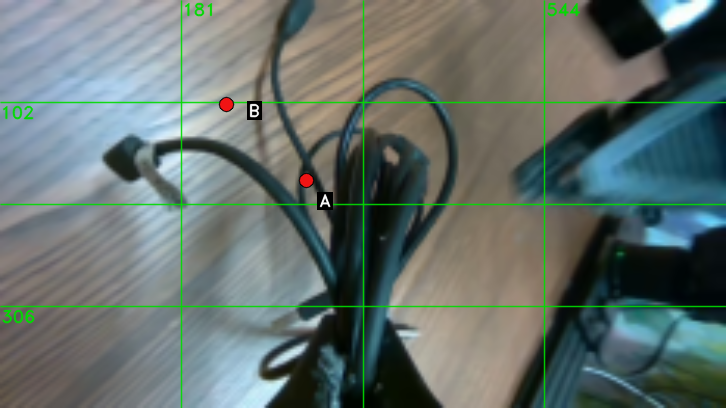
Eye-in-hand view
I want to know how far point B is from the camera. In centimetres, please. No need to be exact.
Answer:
20
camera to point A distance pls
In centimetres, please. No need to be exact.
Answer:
23
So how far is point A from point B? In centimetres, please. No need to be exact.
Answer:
6
